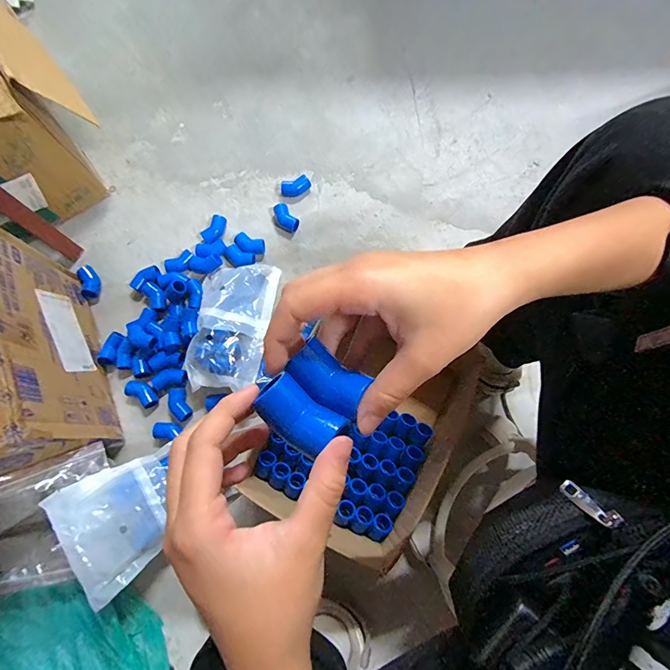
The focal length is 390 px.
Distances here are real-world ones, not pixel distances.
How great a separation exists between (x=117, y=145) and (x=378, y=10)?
63.2 cm

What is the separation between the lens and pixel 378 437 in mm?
566

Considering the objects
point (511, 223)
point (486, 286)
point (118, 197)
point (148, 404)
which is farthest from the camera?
point (118, 197)

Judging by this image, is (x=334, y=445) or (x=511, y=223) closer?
(x=334, y=445)

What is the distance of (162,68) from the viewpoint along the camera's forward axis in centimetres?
77.8

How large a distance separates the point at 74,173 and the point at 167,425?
44.4 cm

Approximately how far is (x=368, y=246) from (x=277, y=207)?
0.18 meters

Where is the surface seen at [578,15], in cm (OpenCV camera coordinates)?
(54.1, -71.0, 85.9)

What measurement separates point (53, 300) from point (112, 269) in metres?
0.13

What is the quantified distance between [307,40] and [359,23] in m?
0.13

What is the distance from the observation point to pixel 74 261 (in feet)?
2.26

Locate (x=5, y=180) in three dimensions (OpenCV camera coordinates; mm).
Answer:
(-470, -221, 553)

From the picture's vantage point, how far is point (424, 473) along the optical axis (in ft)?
1.82

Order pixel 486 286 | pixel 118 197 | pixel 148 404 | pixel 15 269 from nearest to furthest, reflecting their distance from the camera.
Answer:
pixel 486 286 < pixel 15 269 < pixel 148 404 < pixel 118 197

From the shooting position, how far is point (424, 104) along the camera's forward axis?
2.495ft

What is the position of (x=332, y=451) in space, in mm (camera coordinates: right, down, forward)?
(-1, 54, 180)

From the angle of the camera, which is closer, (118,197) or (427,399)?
(427,399)

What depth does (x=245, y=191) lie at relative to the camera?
2.369 ft

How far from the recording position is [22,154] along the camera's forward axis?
21.89 inches

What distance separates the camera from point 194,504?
163mm

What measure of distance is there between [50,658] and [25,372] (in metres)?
0.34

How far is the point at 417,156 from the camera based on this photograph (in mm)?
733

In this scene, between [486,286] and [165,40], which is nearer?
[486,286]
